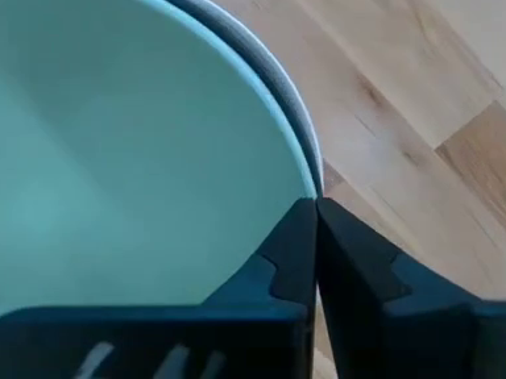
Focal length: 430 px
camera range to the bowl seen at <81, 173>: 166 millimetres
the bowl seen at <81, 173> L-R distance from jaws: left 87 millimetres
